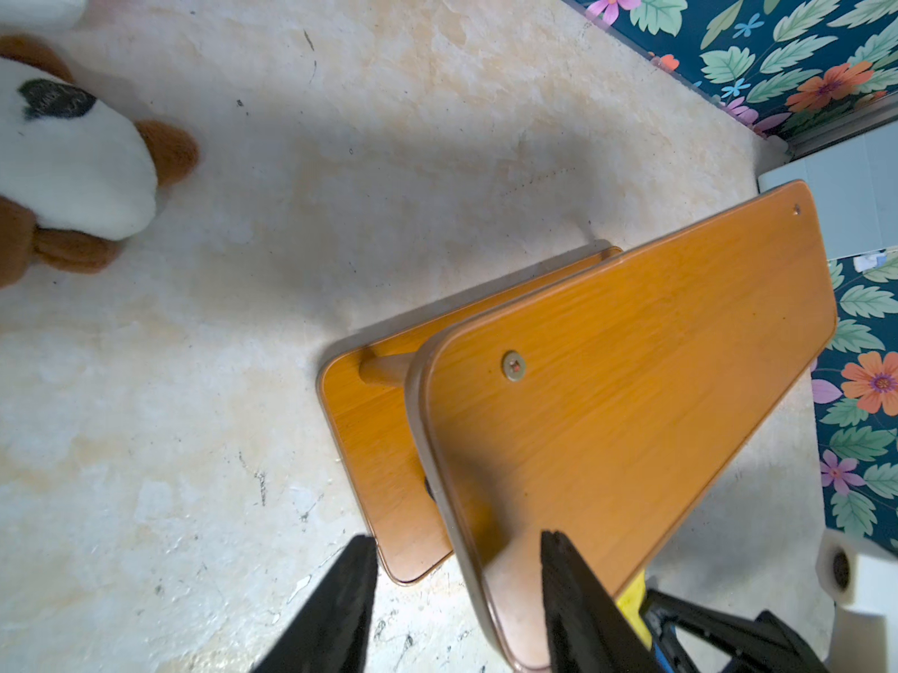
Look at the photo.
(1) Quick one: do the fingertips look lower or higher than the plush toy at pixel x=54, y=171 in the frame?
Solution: Lower.
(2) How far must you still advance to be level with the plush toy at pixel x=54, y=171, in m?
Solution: 0.093 m.
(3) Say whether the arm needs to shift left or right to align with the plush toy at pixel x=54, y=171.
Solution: Left.
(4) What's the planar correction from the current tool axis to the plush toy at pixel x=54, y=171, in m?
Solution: 0.157 m to the left / 0.077 m up.
